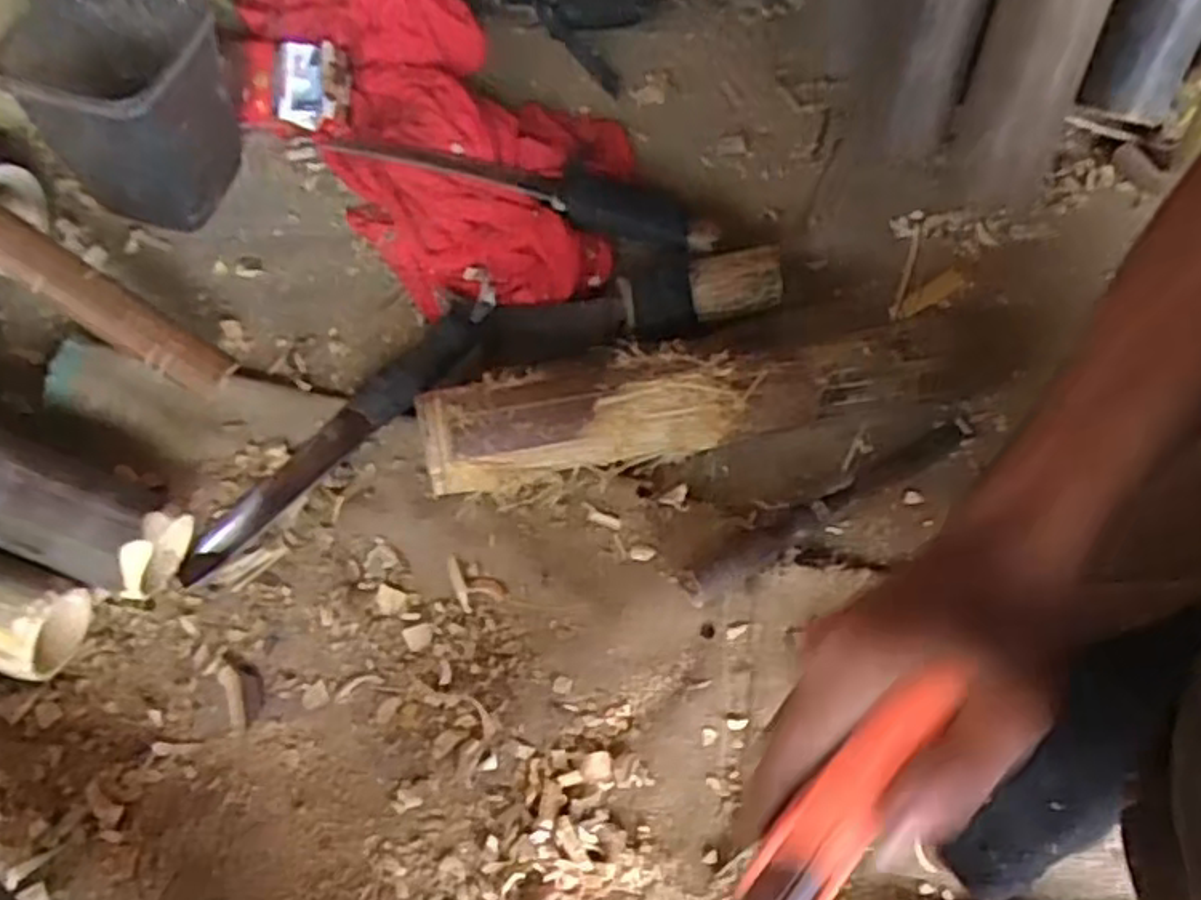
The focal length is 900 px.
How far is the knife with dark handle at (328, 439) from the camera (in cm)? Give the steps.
Endpoints: (175, 577), (492, 305)
Physical span ≈ 27.4 cm
Span in the image = sqrt((492 - 175)^2 + (577 - 305)^2) = 418 px
Depth = focal length * physical span / span in the image = 900 * 27.4 / 418 = 59.0 cm
